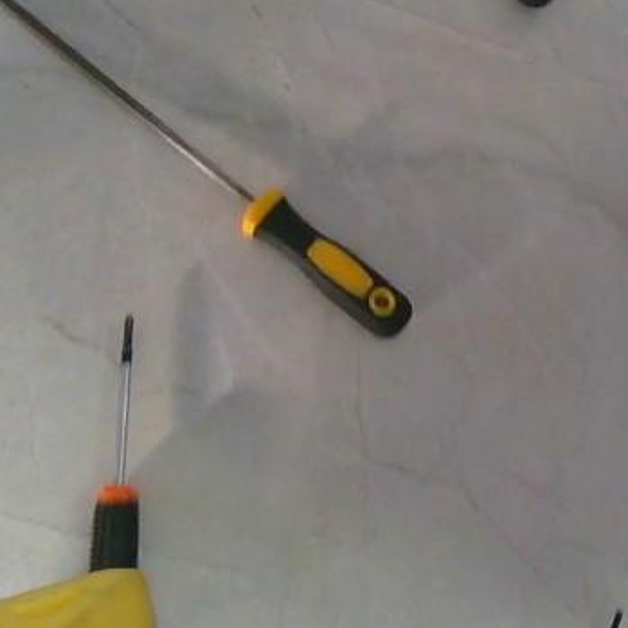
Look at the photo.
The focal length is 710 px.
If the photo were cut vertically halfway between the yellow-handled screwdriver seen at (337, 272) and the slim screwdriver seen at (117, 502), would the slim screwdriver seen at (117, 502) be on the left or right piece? left
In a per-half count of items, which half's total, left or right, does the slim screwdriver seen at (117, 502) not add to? right
